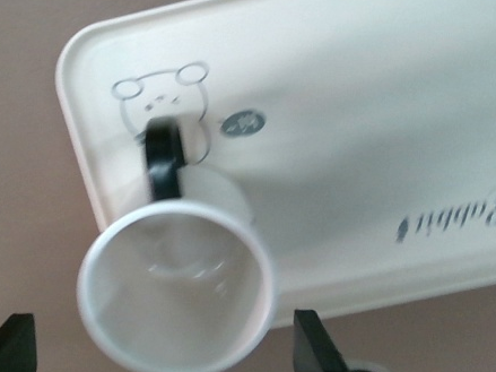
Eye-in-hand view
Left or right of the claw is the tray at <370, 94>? right
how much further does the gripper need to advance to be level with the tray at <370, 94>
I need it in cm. 11.7
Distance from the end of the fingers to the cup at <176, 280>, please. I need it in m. 0.130
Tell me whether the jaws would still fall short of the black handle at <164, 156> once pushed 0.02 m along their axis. yep
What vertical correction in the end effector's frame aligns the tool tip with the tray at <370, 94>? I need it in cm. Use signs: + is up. 9.0
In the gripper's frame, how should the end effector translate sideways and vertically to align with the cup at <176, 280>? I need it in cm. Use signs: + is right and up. (-0.2, -3.3)
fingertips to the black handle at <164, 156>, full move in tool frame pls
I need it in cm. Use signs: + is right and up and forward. (-0.4, 5.7, 5.0)
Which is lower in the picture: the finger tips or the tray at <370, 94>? the finger tips
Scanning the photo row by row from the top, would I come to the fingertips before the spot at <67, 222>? nope
